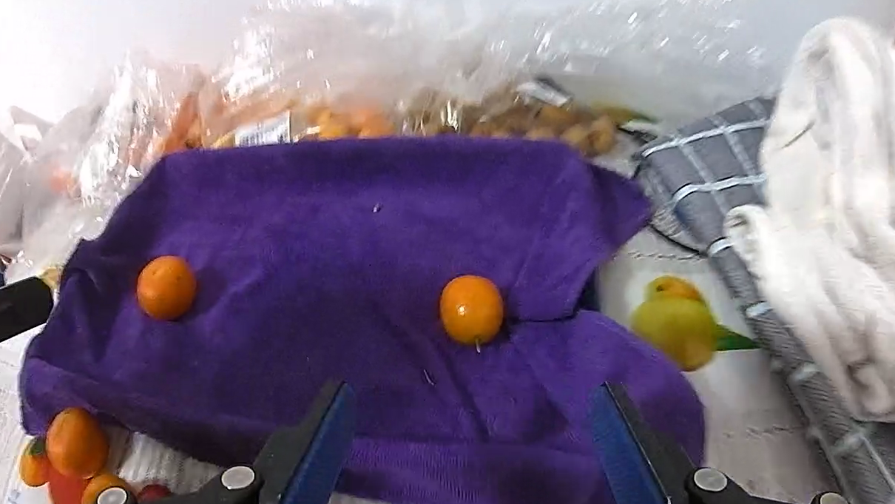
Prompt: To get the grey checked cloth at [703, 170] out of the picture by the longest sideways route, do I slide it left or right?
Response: Left.

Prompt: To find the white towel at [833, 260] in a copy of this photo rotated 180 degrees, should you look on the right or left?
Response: Left.

